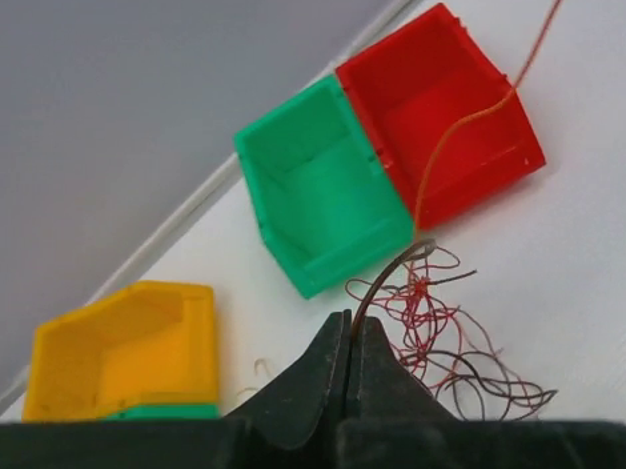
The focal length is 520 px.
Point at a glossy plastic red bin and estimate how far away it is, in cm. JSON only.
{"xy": [424, 77], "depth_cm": 52.8}
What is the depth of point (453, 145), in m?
0.50
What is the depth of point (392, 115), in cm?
54.8
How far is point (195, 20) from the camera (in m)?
0.52
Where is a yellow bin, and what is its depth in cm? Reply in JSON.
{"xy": [137, 348], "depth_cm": 55.9}
